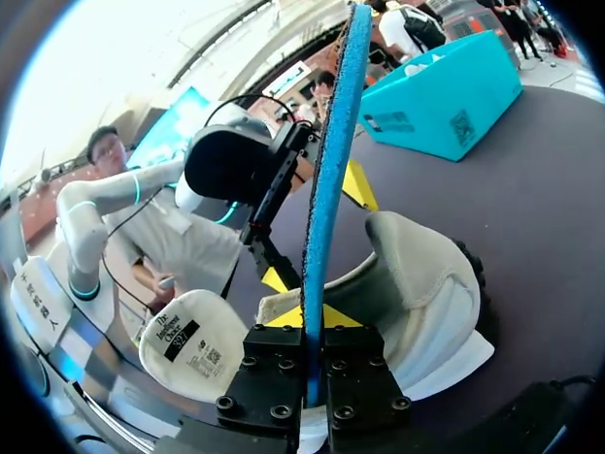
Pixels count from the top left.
1. Of point [345, 293] and point [299, 208], which one is farther from the camera? Reply in plain English.
Out of point [299, 208] and point [345, 293], the one further from the camera is point [299, 208].
2. If I drew a straight line from point [232, 260] to point [237, 146], how long would it be? Reply in plain English.
The Euclidean distance from point [232, 260] to point [237, 146] measures 75.0 cm.
3. How much is the distance from point [263, 270] to point [296, 317]? Reply in plain English.
Going straight from point [263, 270] to point [296, 317] covers 9.0 cm.
